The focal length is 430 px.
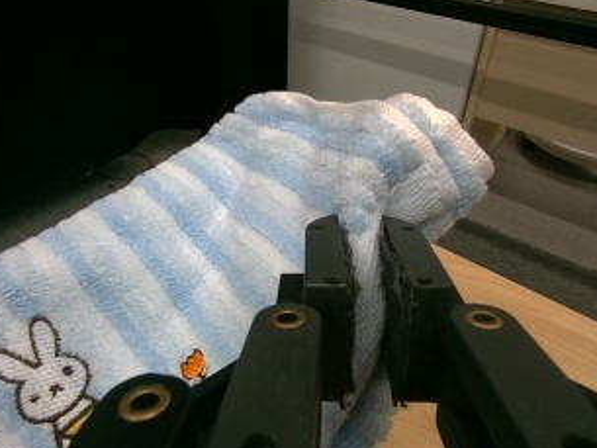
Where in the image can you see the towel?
[365, 274]

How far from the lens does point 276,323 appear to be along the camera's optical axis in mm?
68

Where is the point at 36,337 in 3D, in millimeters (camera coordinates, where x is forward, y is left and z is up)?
(110, 65, -28)

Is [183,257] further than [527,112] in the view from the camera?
No

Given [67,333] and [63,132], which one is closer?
[67,333]

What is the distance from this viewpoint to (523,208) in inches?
56.58

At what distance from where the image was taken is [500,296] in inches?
16.20

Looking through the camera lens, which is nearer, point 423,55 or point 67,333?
point 67,333

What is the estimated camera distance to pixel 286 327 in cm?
6.7

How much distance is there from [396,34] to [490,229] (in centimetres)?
69.3

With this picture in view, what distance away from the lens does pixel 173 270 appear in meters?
0.132

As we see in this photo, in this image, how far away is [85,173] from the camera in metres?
1.430

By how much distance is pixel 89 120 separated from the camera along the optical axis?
1337mm

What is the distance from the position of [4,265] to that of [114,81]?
4.516ft

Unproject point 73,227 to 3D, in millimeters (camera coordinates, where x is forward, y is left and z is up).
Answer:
(137, 70, -1)

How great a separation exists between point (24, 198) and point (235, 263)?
4.727ft

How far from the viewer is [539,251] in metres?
1.291

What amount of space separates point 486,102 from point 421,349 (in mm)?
1371
